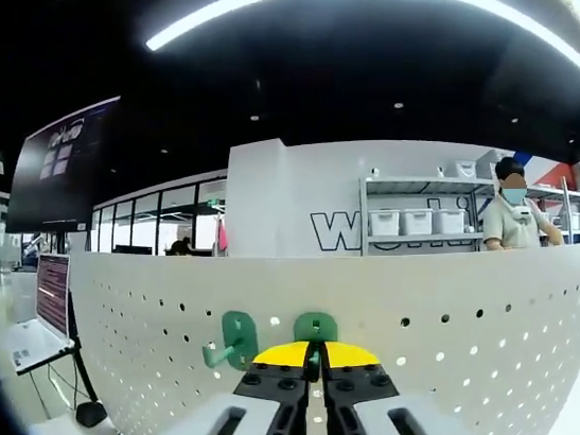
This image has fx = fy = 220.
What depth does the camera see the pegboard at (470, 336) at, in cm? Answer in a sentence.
The pegboard at (470, 336) lies at roughly 9 cm from the camera.
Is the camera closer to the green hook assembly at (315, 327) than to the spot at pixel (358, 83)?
Yes
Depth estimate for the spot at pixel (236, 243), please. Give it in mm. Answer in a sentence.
In this image, the depth of the spot at pixel (236, 243) is roughly 2687 mm.
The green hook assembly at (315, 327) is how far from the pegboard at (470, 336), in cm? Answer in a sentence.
The distance separating the pegboard at (470, 336) and the green hook assembly at (315, 327) is roughly 10 cm.
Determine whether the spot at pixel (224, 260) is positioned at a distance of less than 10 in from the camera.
Yes
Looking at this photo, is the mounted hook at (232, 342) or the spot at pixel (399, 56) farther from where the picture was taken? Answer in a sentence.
In this photo, of the mounted hook at (232, 342) and the spot at pixel (399, 56), the more distant one is the spot at pixel (399, 56).
